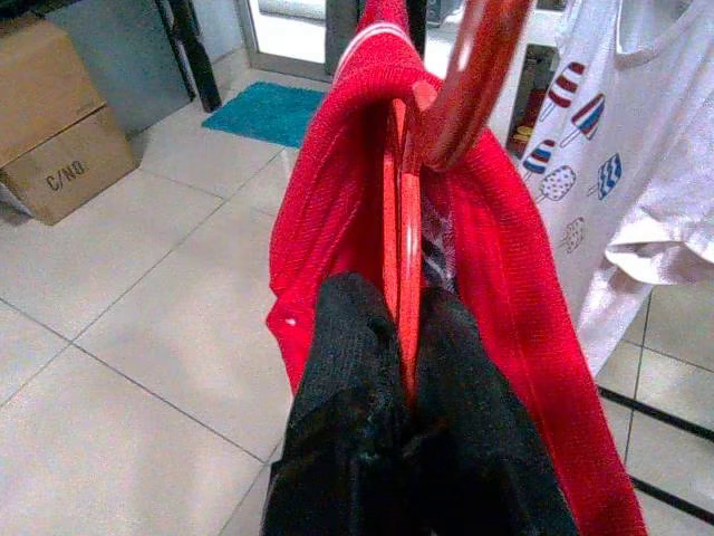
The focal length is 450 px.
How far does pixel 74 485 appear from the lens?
776 mm

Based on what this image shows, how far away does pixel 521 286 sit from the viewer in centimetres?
10.2

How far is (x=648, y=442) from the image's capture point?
728 mm

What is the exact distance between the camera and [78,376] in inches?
36.07

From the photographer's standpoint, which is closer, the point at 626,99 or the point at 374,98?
the point at 374,98

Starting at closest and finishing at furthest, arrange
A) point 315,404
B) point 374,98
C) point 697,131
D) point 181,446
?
1. point 315,404
2. point 374,98
3. point 697,131
4. point 181,446

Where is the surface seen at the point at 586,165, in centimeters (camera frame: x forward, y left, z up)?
(45.8, -23.2, 9.7)

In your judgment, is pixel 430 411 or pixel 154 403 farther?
pixel 154 403

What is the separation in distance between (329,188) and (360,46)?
37 mm

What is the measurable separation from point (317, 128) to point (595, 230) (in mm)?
403

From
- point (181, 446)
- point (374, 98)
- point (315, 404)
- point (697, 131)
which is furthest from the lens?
point (181, 446)

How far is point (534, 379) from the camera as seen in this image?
0.109 meters

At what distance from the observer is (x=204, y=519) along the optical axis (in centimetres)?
72.8

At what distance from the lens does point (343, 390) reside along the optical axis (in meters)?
0.062

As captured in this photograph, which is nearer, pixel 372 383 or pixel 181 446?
pixel 372 383

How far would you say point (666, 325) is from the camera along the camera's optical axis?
0.864 meters

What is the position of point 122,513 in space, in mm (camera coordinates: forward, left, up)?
(742, 391, -416)

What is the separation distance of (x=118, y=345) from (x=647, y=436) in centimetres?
101.3

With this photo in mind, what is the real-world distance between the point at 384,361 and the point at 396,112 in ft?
0.185

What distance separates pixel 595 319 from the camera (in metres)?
0.430

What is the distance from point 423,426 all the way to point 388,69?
6.6 cm

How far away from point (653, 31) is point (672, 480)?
65.9 centimetres

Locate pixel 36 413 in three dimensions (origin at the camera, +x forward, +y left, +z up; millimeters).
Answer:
(872, 626, -295)
